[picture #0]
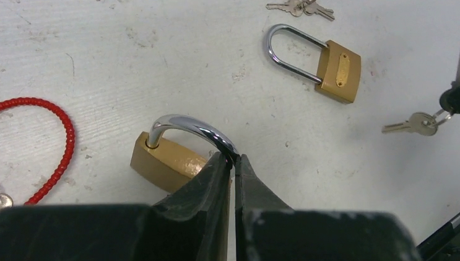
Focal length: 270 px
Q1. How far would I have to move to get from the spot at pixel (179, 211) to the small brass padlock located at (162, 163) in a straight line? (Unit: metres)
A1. About 0.096 meters.

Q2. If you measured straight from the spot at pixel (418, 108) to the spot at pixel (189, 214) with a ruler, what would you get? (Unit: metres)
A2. About 0.376 meters.

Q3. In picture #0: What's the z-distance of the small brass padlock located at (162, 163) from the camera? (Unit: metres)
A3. About 0.164 meters.

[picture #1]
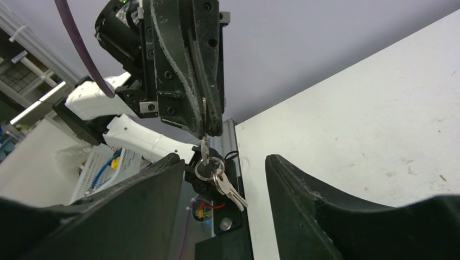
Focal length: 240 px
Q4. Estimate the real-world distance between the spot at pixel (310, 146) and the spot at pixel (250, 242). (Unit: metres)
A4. About 0.255 meters.

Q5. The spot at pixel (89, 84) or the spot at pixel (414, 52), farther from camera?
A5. The spot at pixel (414, 52).

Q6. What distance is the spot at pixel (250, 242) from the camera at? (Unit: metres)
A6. About 0.474 meters.

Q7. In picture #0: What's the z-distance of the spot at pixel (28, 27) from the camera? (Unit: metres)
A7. About 0.195 meters.

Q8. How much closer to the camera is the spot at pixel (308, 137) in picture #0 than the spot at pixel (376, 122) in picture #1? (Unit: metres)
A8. 0.232 meters.

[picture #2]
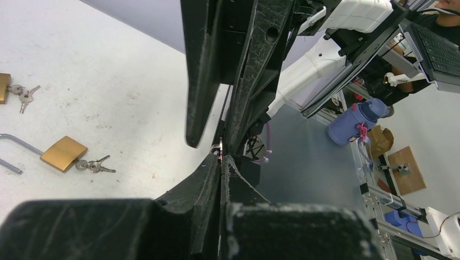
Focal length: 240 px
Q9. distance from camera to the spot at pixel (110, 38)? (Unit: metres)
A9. About 0.641 meters.

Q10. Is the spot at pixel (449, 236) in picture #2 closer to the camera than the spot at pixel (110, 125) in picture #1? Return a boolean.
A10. False

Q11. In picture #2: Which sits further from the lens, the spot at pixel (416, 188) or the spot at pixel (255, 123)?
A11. The spot at pixel (416, 188).

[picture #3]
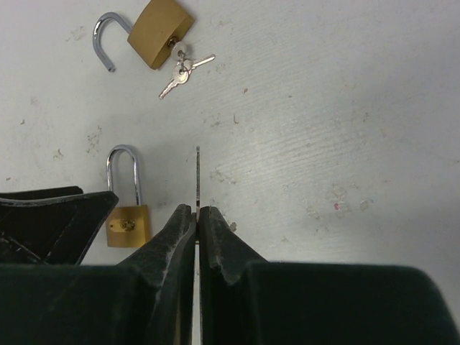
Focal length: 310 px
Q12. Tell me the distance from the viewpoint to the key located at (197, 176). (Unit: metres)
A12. About 0.317 meters.

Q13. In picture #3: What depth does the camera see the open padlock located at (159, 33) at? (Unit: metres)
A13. About 0.315 meters.

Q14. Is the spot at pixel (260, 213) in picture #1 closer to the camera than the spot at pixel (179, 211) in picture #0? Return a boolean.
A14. False

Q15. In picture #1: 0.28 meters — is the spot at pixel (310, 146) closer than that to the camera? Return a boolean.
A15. False

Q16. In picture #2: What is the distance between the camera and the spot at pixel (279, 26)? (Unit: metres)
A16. About 0.145 meters.

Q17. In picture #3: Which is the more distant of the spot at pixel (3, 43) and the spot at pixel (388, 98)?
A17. The spot at pixel (3, 43).

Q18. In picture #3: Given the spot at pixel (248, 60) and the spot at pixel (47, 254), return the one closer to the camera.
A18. The spot at pixel (47, 254).

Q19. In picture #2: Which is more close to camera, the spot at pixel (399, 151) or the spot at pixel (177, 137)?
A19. The spot at pixel (177, 137).

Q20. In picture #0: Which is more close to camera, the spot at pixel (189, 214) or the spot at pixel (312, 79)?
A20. The spot at pixel (189, 214).

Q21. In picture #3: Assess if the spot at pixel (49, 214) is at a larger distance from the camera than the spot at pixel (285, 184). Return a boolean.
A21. False

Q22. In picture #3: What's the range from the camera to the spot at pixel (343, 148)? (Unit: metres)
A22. About 0.262 meters.

